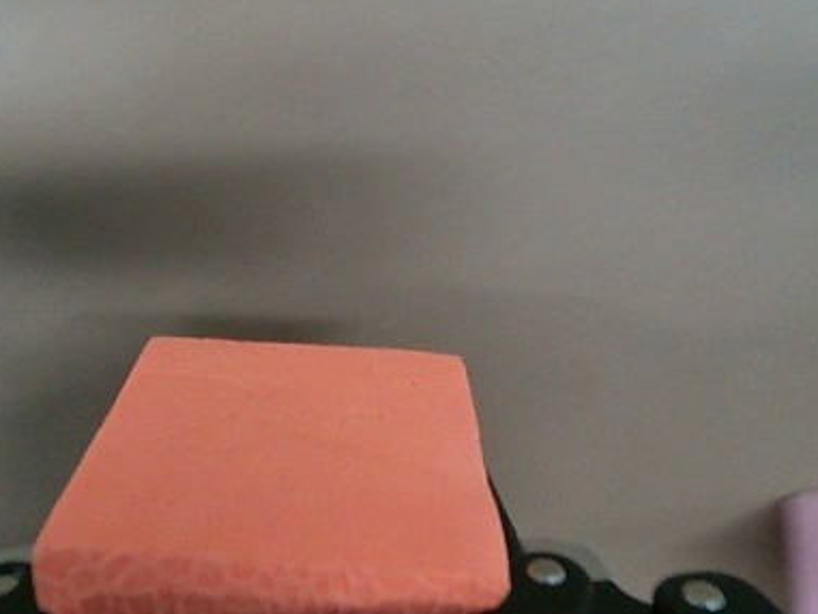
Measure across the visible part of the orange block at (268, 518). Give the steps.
Real span ≈ 5.9 cm
Endpoints: (50, 518), (497, 518)
Apparent span = 497 - 50 = 447 px
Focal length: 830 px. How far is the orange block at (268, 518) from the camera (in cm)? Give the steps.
Depth = focal length · real span / apparent span = 830 · 5.9 / 447 = 11.0 cm
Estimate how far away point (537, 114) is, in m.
0.213
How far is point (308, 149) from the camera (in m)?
0.220
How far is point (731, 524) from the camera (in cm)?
22.4
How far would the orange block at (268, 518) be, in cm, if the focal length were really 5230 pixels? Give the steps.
Depth = focal length · real span / apparent span = 5230 · 5.9 / 447 = 69.0 cm
